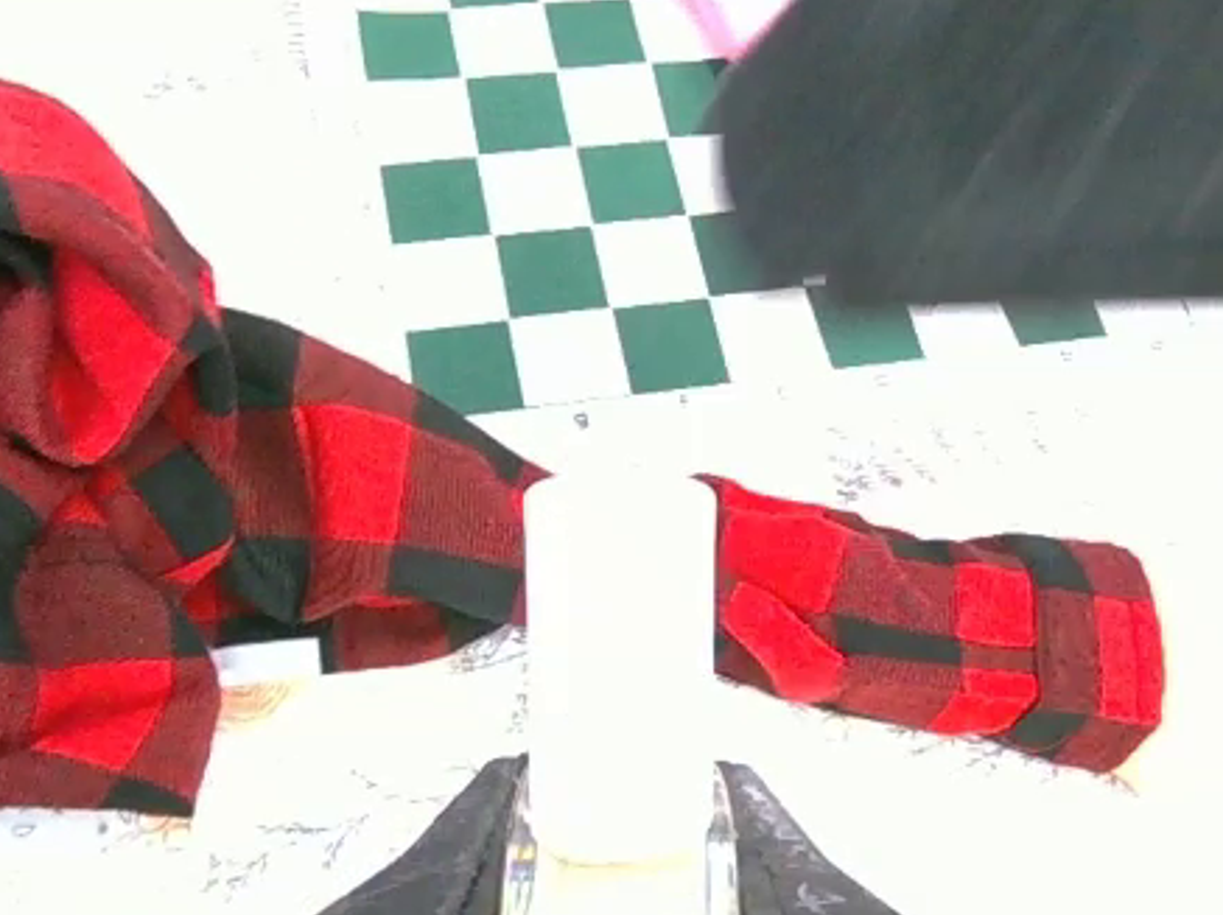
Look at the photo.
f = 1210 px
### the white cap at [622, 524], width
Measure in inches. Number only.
0.6

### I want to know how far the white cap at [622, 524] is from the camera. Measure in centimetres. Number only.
9.4

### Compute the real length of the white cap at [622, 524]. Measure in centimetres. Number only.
3.2

